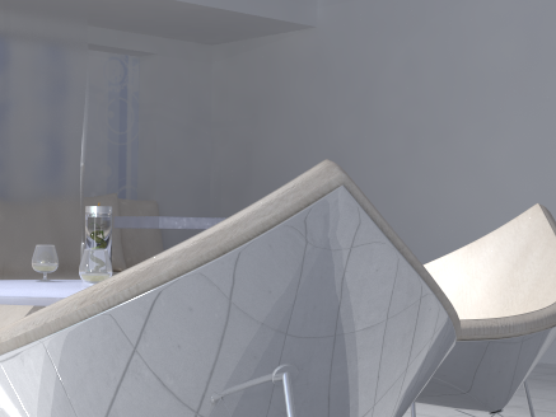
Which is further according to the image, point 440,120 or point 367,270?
point 440,120

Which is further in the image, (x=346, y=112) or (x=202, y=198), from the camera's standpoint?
(x=202, y=198)

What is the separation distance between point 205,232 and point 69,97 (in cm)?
353

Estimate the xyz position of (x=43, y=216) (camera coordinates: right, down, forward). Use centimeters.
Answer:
(-105, 4, 497)

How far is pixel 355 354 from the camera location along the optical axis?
1629 millimetres

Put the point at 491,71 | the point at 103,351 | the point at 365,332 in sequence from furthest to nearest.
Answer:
1. the point at 491,71
2. the point at 365,332
3. the point at 103,351

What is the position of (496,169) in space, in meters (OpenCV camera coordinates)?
(1.20, -0.21, 6.37)

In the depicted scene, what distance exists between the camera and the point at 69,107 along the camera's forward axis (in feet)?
15.9

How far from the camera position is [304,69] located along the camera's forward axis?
7400mm

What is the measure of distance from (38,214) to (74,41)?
2.62 feet

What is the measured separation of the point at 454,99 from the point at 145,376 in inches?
207

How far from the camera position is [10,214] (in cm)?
514

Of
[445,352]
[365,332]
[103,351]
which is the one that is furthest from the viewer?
[445,352]

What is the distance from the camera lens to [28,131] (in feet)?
16.6

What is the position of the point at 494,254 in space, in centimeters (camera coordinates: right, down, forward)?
(62, 13, 331)

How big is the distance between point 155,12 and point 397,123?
5.26 feet

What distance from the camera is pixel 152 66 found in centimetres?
771

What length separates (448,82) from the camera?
6.61 meters

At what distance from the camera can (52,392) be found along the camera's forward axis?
1523 mm

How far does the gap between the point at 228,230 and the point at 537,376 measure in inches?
170

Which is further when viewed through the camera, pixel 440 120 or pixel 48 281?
pixel 440 120

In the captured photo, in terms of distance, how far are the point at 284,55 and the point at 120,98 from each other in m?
1.16

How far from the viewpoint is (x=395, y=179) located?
686cm
